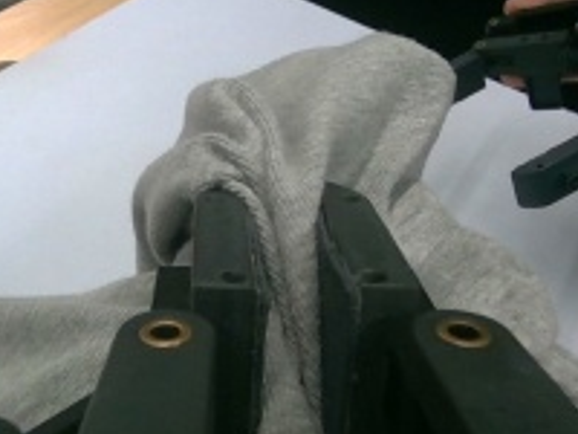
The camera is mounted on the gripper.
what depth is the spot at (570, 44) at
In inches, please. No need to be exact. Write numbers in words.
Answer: Thirteen inches.
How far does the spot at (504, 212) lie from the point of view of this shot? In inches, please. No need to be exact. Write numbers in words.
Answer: Eighteen inches.
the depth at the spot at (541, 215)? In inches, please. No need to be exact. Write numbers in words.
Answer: Eighteen inches.
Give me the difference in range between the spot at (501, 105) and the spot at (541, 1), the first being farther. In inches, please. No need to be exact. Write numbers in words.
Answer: Seven inches.
